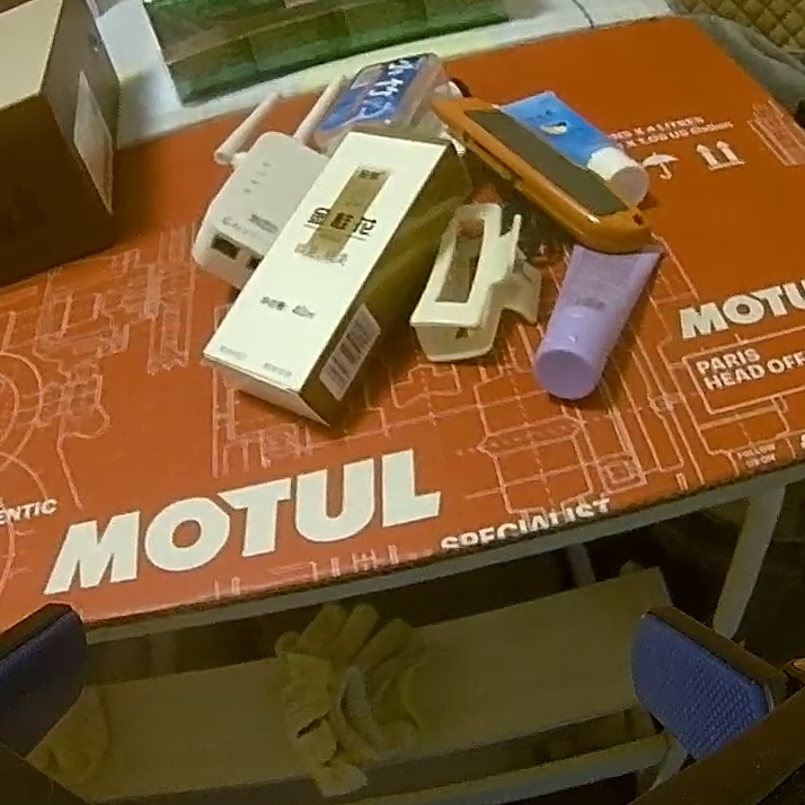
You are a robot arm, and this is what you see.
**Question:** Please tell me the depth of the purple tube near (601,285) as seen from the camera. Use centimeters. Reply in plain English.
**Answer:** The distance between the lens and the purple tube near (601,285) is 36.9 centimeters.

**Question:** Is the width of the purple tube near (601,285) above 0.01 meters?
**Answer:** yes

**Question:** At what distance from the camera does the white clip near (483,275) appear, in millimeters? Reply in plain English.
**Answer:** Measured from the camera, the white clip near (483,275) is 383 millimeters away.

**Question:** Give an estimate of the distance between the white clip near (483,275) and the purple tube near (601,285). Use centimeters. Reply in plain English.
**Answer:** Taking depth into account, the white clip near (483,275) and the purple tube near (601,285) are 5.5 centimeters apart.

